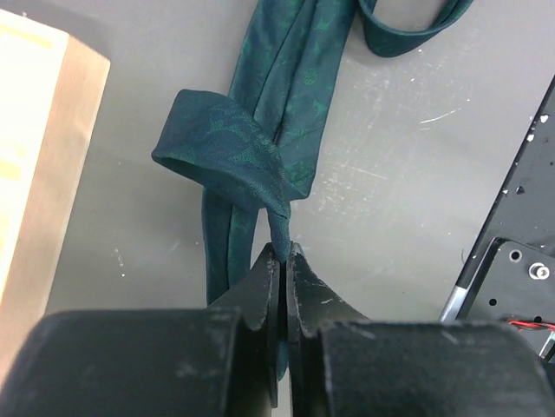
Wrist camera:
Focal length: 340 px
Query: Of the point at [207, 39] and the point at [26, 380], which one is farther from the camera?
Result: the point at [207, 39]
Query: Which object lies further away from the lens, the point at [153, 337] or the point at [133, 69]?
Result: the point at [133, 69]
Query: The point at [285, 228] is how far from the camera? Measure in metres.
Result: 0.129 m
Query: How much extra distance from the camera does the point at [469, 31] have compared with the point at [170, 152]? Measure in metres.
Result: 0.120 m
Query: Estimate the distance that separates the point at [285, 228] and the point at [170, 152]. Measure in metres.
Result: 0.052 m
